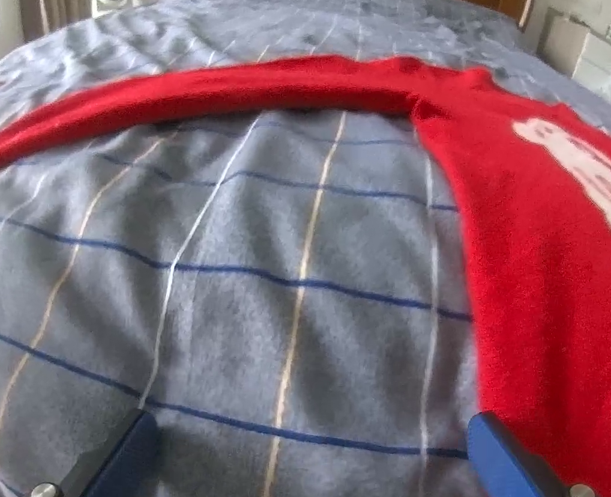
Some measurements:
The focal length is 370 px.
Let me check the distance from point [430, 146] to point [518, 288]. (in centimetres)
10.5 cm
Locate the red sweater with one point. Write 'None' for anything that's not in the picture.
[583, 283]
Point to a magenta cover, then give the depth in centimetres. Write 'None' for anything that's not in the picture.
None
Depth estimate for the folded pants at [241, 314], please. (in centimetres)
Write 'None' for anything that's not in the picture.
None
